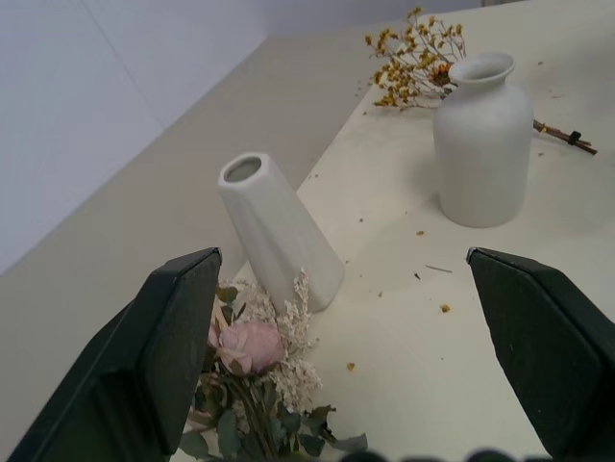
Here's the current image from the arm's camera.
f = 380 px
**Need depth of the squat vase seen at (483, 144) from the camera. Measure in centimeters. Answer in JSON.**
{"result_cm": 29.1}

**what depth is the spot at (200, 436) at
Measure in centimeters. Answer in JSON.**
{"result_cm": 28.2}

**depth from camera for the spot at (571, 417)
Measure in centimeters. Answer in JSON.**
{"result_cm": 6.6}

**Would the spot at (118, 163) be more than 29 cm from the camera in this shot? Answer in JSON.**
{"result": true}

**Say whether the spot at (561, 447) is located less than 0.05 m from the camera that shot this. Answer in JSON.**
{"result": false}

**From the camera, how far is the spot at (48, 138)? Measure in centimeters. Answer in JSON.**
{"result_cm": 58.0}

